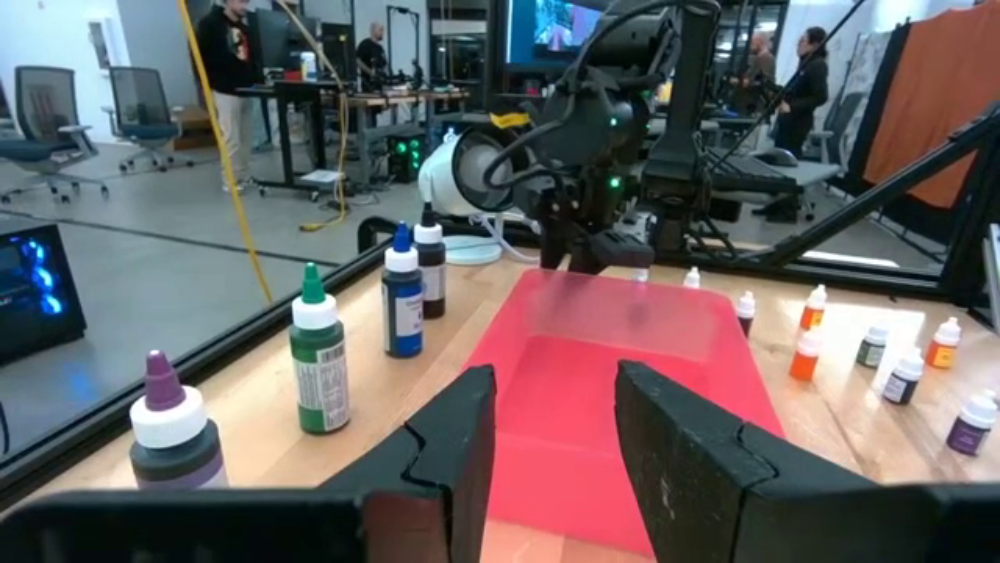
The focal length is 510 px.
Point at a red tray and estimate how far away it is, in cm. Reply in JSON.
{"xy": [578, 322], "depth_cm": 47.7}
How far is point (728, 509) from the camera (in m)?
0.06
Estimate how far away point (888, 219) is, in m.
3.91
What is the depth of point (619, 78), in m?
0.43
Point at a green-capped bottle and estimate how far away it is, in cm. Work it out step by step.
Position in the image: (317, 327)
Edge pixels: (310, 263), (325, 433)
Size in pixels = √((325 − 310)² + (433 − 263)²) = 171 px
Physical size ≈ 11.7 cm
Depth = focal length × physical size ÷ size in pixels = 510 × 11.7 ÷ 171 = 34.9 cm
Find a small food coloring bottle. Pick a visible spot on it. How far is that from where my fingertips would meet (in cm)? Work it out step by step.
Where the fingertips would meet: pixel (551, 376), depth ≈ 11.0 cm
Small food coloring bottle: pixel (946, 338), depth ≈ 46.5 cm
Ahead = object depth − fingertip depth = 46.5 − 11.0 = 35.5 cm
Right of the fingertips ≈ 40.1 cm
Down from the fingertips ≈ 2.8 cm
Straight-line distance = √(ahead² + right² + down²) = √(35.5² + 40.1² + 2.8²) = 53.6 cm
